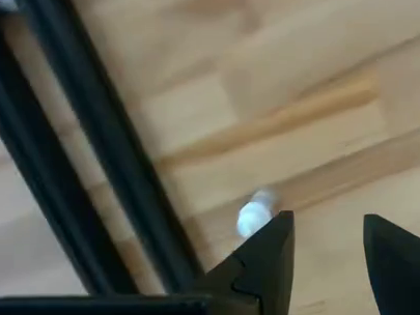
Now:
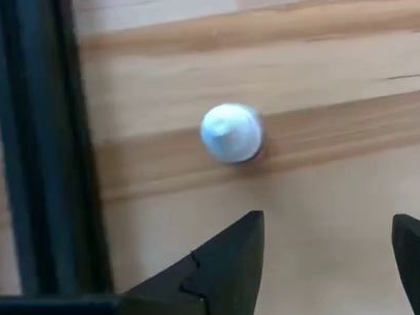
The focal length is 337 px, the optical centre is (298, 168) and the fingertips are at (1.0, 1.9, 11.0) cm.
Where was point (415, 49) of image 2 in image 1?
[359, 120]
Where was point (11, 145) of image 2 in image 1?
[138, 226]
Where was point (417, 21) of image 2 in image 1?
[356, 101]
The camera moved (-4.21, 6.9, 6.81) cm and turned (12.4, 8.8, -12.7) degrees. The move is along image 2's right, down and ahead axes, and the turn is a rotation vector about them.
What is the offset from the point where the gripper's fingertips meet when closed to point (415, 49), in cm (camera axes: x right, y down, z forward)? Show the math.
In image 1: (359, 120)
Lens distortion: small
Without the rotation = (359, 120) rotated by (-12.4, -8.8, 12.7) degrees = (308, 202)
Parallax in y = 202 − 49 = 153 px
Pixels from centre = 202 − 168 = 34 px
Depth = (focal length × move down − pixels from centre × move ahead) ÷ parallax = (337 × 6.9 − 34 × 6.81) ÷ 153 = (2325.3 − 231.54) ÷ 153 = 2093.76 ÷ 153 = 13.7 cm
Right of the camera = (x − centre x) × depth ÷ focal length = (415 − 298) × 13.7 ÷ 337 = 4.8 cm
Down from the camera = (y − centre y) × depth ÷ focal length = (49 − 168) × 13.7 ÷ 337 = -4.8 cm
Offset = (right, down, depth) − fingertips = (4.8, -4.8, 13.7) − (1.0, 1.9, 11.0) = (3.8, -6.7, 2.7) cm
Would closing now pinch that exact spot? no
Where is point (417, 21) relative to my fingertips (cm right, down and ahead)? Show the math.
In image 1: (356, 101)
Lens distortion: small
Without the rotation = (356, 101) rotated by (-12.4, -8.8, 12.7) degrees = (308, 183)
Parallax in y = 183 − 21 = 162 px
Pixels from centre = 183 − 168 = 15 px
Depth = (focal length × move down − pixels from centre × move ahead) ÷ parallax = (337 × 6.9 − 15 × 6.81) ÷ 162 = (2325.3 − 102.15) ÷ 162 = 2223.15 ÷ 162 = 13.7 cm
Right of the camera = (x − centre x) × depth ÷ focal length = (417 − 298) × 13.7 ÷ 337 = 4.8 cm
Down from the camera = (y − centre y) × depth ÷ focal length = (21 − 168) × 13.7 ÷ 337 = -6.0 cm
Offset = (right, down, depth) − fingertips = (4.8, -6.0, 13.7) − (1.0, 1.9, 11.0) = (3.8, -7.9, 2.7) cm
Would closing now pinch that exact spot? no
